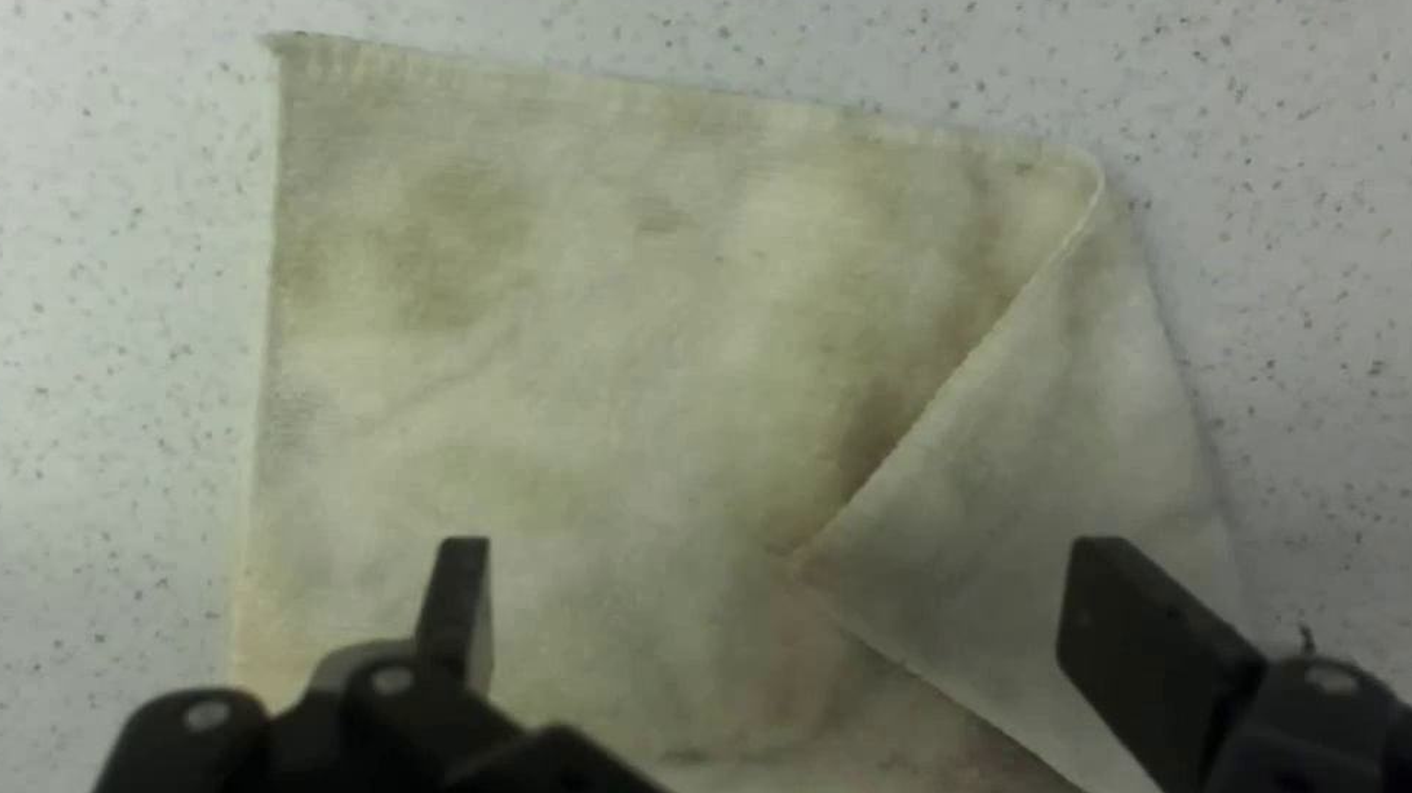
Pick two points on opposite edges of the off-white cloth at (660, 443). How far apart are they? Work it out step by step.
Actual span ≈ 22.0 cm
Endpoints: (265, 388), (1220, 521)
Apparent span = √((1220 - 265)² + (521 - 388)²) = 964 px
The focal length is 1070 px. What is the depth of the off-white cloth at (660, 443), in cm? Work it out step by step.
Distance = focal length × actual span / apparent span = 1070 × 22.0 / 964 = 24.4 cm
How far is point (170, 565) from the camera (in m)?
0.248
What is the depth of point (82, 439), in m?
0.241
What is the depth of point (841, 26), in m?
0.224
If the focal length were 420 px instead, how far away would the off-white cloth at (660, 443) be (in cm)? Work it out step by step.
Distance = focal length × actual span / apparent span = 420 × 22.0 / 964 = 9.6 cm
